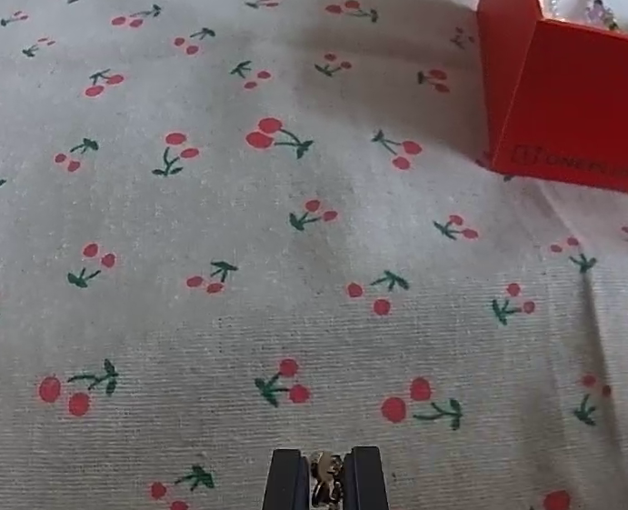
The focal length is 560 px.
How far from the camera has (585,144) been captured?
0.184 metres

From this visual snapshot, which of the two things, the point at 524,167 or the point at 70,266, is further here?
the point at 524,167

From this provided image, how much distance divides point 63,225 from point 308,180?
0.230 feet

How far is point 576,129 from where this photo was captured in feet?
0.594

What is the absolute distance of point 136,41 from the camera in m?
0.228

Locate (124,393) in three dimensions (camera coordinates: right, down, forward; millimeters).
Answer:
(-45, 32, 151)

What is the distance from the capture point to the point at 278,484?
10.4 centimetres

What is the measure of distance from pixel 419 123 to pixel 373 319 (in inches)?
2.97

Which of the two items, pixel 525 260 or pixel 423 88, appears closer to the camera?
pixel 525 260

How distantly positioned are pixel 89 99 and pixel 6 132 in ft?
0.097

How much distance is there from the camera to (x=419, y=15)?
0.801 ft

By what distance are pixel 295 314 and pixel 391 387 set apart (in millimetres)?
29

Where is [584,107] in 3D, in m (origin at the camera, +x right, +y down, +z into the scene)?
(0.076, -0.042, 0.174)

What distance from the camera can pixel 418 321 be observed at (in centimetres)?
16.5

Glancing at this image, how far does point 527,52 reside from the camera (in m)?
0.168

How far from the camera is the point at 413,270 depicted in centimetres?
17.3

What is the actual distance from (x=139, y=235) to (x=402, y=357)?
76mm

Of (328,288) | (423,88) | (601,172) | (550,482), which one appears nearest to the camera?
(550,482)

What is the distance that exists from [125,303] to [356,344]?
5.9 cm

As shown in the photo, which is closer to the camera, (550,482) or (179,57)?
(550,482)

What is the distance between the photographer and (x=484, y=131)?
0.212m

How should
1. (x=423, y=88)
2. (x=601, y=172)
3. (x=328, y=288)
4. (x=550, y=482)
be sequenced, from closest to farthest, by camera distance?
(x=550, y=482)
(x=328, y=288)
(x=601, y=172)
(x=423, y=88)

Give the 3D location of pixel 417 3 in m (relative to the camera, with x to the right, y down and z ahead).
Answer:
(0.040, -0.099, 0.248)
